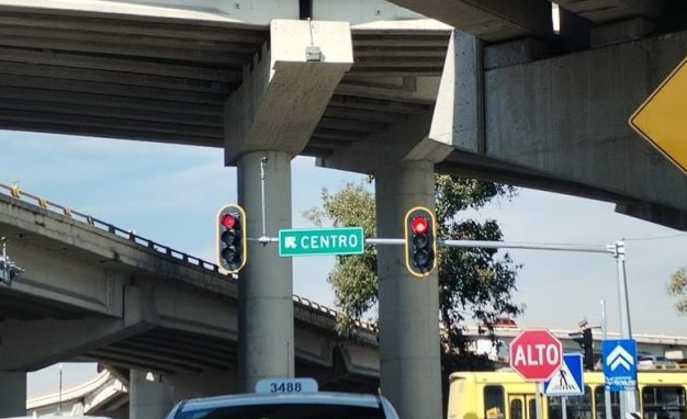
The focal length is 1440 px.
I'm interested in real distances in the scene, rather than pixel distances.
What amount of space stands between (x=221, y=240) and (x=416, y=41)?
11.5 metres

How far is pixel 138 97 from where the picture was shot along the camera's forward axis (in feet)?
140

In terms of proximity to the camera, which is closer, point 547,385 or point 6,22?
point 547,385

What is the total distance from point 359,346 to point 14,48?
38.0 m

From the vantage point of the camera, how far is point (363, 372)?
74.1 metres

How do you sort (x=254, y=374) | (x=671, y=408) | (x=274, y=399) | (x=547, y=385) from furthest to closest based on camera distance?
(x=254, y=374) → (x=671, y=408) → (x=547, y=385) → (x=274, y=399)

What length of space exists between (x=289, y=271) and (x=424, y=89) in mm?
6821

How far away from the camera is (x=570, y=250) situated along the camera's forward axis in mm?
27597

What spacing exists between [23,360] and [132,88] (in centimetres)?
1966

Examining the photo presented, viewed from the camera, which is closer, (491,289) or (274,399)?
(274,399)

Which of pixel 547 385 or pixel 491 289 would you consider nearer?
pixel 547 385

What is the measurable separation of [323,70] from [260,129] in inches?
186

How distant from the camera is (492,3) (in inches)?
669

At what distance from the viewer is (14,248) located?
47058 millimetres

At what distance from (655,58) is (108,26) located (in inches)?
845

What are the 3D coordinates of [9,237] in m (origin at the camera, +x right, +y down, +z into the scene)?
(-10.64, 0.89, 46.12)

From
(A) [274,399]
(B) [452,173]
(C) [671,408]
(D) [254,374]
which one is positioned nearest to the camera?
(A) [274,399]

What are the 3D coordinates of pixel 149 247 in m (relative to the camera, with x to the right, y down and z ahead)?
(-7.23, 1.41, 54.00)

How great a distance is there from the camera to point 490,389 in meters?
33.0

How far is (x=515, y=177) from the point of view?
53.1 m

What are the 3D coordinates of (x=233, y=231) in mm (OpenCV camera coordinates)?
(-2140, 436, 28019)

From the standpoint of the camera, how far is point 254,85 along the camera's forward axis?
3904 centimetres

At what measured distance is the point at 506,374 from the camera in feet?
110
